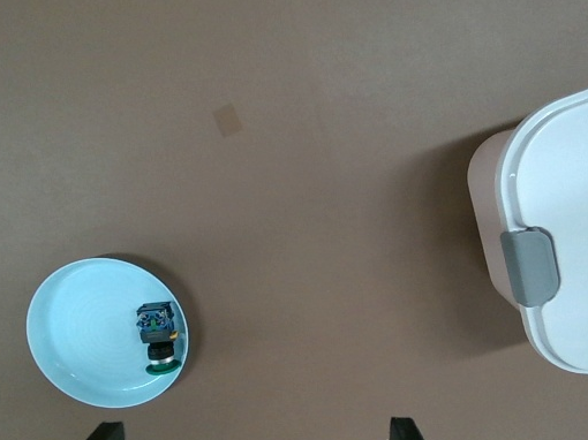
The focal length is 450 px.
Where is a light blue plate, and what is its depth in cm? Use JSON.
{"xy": [89, 350], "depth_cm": 53.0}
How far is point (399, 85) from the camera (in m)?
0.465
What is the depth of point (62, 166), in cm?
48.2
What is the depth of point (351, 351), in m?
0.535
